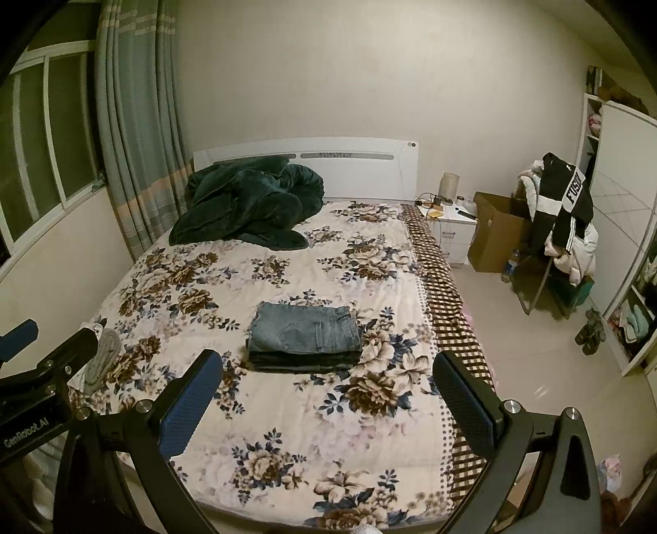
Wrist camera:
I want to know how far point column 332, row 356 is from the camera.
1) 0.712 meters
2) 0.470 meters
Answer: 1) 0.712 meters
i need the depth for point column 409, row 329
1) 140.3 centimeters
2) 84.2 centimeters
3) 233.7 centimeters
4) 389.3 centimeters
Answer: 2) 84.2 centimeters
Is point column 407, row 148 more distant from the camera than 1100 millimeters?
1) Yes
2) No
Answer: 1) Yes
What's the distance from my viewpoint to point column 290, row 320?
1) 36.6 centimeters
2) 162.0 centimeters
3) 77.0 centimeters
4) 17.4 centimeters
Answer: 3) 77.0 centimeters
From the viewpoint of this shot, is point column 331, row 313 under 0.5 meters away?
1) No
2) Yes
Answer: 1) No
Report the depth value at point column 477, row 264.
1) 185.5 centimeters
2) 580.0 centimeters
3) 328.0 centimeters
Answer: 1) 185.5 centimeters
